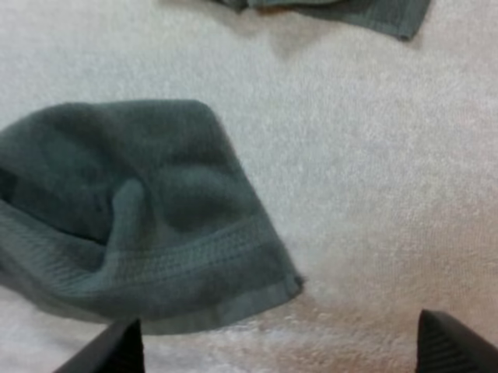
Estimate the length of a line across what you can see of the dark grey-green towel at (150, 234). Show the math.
True size ≈ 18.4 cm
Edge pixels: (150, 101), (150, 319)
Size in pixels = 319 - 101 = 218 px
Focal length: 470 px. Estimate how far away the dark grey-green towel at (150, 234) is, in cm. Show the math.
Depth = focal length * true size / size in pixels = 470 * 18.4 / 218 = 39.7 cm
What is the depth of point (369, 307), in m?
0.371
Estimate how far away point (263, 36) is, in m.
0.450
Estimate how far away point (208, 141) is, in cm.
41.7
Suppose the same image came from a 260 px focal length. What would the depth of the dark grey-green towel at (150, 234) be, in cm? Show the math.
Depth = focal length * true size / size in pixels = 260 * 18.4 / 218 = 21.9 cm
